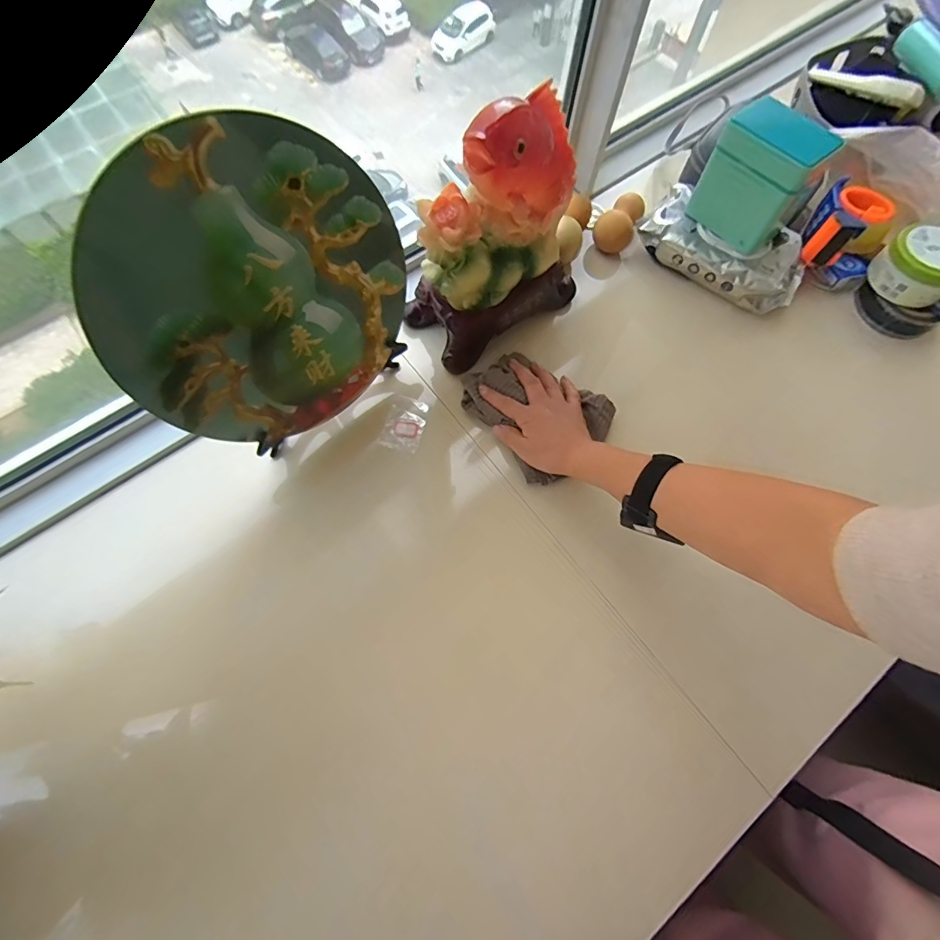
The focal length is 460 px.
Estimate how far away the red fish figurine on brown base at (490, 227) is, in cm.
51.5
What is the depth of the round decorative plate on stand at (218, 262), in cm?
45.5
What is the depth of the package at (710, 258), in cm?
64.3
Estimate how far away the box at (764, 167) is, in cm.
57.9
